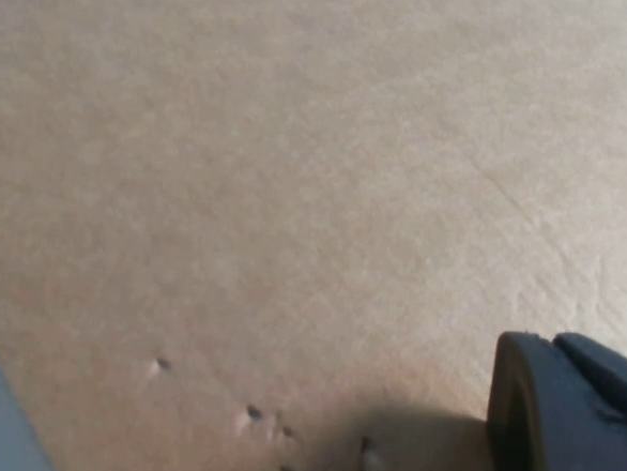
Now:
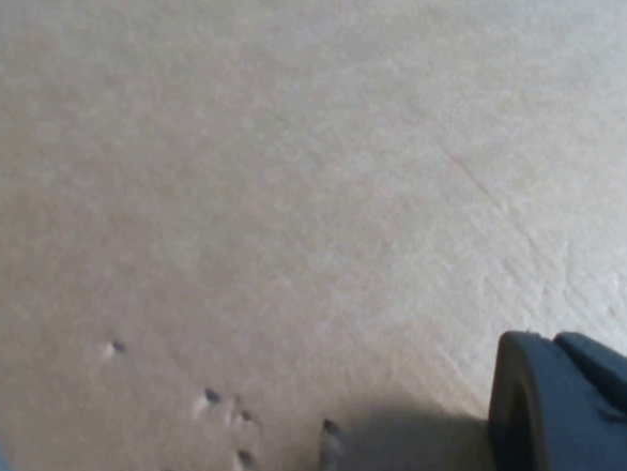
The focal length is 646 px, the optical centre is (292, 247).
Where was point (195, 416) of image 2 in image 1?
[238, 433]
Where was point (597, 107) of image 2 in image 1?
[626, 120]
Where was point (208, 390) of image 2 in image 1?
[250, 406]
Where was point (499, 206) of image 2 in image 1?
[530, 220]
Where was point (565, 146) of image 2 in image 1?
[595, 159]
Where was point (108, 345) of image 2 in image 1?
[154, 362]
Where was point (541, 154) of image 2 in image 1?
[571, 168]
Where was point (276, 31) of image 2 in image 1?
[307, 50]
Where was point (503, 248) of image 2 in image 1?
[535, 263]
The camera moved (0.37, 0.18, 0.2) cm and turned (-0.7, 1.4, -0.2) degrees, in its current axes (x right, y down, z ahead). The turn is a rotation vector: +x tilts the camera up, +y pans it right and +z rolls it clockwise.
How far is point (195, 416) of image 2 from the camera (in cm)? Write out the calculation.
Match in image 1: (238, 433)
Lens distortion: small
With the camera's turn undone = (238, 433) rotated by (0.7, -1.4, 0.2) degrees = (222, 425)
Shift in x = 222 − 195 = 27 px
Pixels from centre = 222 − 292 = -70 px
Depth = (focal length × move right − pixels from centre × move ahead) / shift = (646 × 0.37 − (-70) × 0.2) / 27 = (239.02 − (-14)) / 27 = 253.02 / 27 = 9.4 cm
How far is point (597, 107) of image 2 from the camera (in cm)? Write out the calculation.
Match in image 1: (626, 120)
Lens distortion: small
With the camera's turn undone = (626, 120) rotated by (0.7, -1.4, 0.2) degrees = (607, 115)
Shift in x = 607 − 597 = 10 px
Pixels from centre = 607 − 292 = 315 px
Depth = (focal length × move right − pixels from centre × move ahead) / shift = (646 × 0.37 − 315 × 0.2) / 10 = (239.02 − 63) / 10 = 176.02 / 10 = 17.6 cm
